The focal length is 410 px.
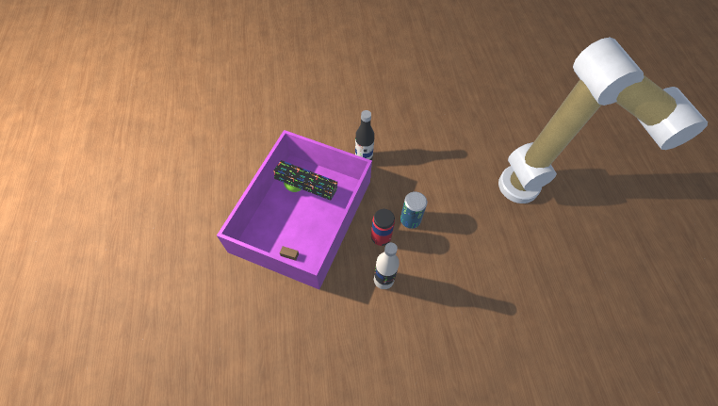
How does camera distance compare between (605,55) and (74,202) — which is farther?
(74,202)

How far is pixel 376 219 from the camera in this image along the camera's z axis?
115.3 centimetres

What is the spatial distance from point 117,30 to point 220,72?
0.499m

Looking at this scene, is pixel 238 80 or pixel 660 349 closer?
pixel 660 349

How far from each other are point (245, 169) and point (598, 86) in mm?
1037

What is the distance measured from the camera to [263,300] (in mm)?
1164

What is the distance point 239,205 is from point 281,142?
25.2 centimetres

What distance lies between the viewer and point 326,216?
1.298 m

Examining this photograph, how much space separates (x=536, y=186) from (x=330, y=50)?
96.2cm

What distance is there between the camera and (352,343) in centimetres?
111.1

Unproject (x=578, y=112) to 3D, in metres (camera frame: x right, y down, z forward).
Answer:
(0.545, -0.225, 1.020)

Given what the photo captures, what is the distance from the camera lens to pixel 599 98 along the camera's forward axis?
0.935m

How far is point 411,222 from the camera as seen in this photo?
4.092 ft

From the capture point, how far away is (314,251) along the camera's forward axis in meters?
1.238

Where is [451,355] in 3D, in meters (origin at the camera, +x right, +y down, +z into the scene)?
(0.251, 0.413, 1.100)

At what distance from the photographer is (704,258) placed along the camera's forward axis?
125.8 cm

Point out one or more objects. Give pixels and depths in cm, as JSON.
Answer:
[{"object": "box", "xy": [305, 180], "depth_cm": 122.3}, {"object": "can", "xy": [413, 209], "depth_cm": 118.2}, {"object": "bottle", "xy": [365, 137], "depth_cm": 126.4}]

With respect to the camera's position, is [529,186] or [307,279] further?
[529,186]
